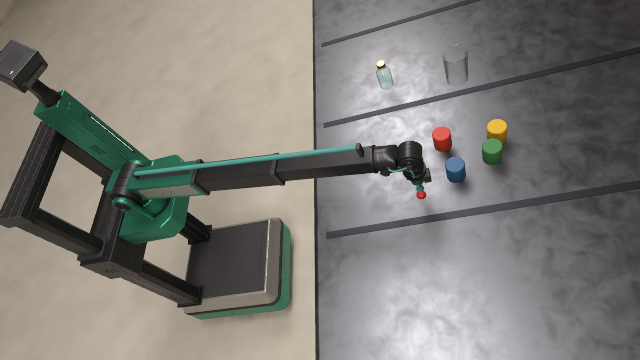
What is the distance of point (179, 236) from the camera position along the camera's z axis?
2723 millimetres

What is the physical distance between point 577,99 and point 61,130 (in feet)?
5.798

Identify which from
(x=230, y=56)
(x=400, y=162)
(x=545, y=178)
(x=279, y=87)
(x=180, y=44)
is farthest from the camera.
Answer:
(x=180, y=44)

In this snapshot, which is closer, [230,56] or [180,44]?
[230,56]

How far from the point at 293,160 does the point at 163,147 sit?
7.465 ft

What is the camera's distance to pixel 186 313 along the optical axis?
2.201 meters

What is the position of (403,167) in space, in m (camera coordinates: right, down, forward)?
(0.231, -0.035, 1.154)

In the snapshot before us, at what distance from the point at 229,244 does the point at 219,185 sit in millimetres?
926

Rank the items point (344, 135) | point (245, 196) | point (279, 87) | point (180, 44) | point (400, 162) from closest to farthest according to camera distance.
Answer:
point (400, 162)
point (344, 135)
point (245, 196)
point (279, 87)
point (180, 44)

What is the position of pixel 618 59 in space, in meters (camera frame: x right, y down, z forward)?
(0.984, -0.397, 1.372)

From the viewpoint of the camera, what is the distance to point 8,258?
3.189 metres

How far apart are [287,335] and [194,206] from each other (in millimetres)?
1142

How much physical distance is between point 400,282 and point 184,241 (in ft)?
6.002

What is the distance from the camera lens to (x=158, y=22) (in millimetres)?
4295

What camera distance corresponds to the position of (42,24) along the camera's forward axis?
5296 mm

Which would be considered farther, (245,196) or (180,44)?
(180,44)

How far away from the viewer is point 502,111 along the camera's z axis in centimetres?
142.0

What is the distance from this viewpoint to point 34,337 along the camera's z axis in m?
2.700

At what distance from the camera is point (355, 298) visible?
126.1 cm

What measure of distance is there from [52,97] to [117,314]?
1.658 m

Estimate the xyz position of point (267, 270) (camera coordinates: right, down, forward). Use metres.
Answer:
(-0.263, 0.454, 2.088)

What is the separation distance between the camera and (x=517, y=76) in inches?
57.80

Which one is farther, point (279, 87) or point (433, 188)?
point (279, 87)
